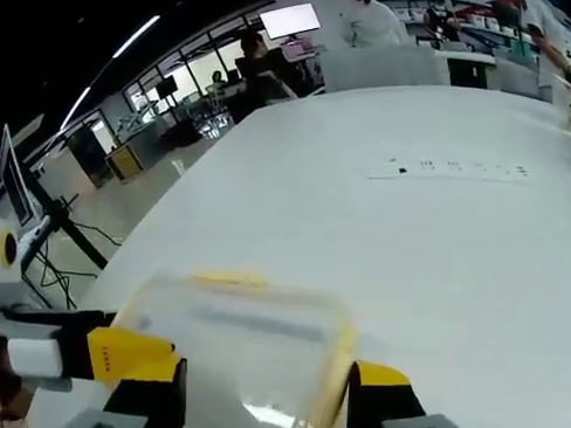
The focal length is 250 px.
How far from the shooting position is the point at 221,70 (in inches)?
183.02

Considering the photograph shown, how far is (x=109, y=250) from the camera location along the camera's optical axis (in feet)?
7.088

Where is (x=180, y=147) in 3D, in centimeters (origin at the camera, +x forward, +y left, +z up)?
(451.9, 206.0, 137.9)

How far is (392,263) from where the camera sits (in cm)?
20.9

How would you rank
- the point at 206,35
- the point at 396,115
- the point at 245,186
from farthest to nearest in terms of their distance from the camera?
the point at 206,35
the point at 396,115
the point at 245,186

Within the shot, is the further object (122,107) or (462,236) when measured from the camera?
(122,107)

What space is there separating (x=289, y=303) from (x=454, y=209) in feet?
0.694

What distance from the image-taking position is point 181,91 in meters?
4.879

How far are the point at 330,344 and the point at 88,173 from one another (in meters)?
6.677

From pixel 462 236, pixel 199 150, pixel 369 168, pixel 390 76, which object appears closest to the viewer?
pixel 462 236

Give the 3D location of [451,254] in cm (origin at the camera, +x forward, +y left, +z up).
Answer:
(19.3, -15.8, -3.2)

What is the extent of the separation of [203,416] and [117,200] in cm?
439.2

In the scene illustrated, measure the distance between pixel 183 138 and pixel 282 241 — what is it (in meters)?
4.904

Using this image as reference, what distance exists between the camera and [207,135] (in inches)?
173.57

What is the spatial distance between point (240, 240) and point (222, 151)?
40.5cm

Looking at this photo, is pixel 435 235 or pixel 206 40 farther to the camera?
pixel 206 40

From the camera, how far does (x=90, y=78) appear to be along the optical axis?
3.345 meters

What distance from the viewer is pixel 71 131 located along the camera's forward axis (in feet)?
13.576

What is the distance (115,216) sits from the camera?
290.8cm

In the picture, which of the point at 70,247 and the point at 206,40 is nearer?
the point at 70,247

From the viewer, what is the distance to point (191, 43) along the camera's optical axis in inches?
170.13

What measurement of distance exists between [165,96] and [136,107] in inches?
83.38

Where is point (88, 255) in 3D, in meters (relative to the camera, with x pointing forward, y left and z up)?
(0.551, 0.581, -0.106)
